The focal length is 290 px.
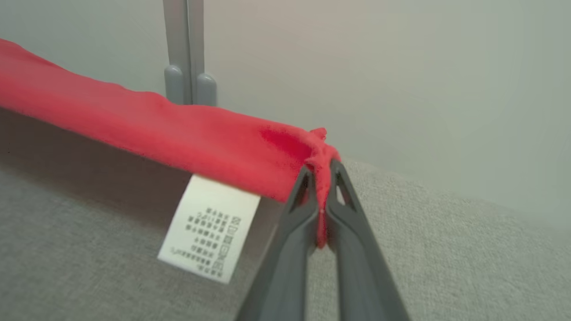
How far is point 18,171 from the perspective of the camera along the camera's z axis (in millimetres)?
189

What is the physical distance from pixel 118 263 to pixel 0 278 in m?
0.05

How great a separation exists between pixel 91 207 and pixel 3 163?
70 millimetres

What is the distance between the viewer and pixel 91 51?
1.987 ft

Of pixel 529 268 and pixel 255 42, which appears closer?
pixel 529 268

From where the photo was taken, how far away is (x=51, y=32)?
1.962 feet

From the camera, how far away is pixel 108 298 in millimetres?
145

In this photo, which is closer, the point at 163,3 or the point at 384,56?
the point at 384,56

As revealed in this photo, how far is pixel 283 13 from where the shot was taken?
465mm

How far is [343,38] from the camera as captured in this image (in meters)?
0.47

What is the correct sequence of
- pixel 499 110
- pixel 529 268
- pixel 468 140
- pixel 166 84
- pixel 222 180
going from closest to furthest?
1. pixel 222 180
2. pixel 529 268
3. pixel 499 110
4. pixel 468 140
5. pixel 166 84

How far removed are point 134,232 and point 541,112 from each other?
24.30 inches

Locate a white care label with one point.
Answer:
[208, 229]

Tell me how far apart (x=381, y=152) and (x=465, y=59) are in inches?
9.08

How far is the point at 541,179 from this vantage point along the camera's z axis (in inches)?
21.02

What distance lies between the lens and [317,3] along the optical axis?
1.453 feet

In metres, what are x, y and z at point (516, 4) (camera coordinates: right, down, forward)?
(0.336, -0.228, 0.371)

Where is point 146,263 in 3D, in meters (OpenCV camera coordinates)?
(-0.073, 0.055, 0.160)
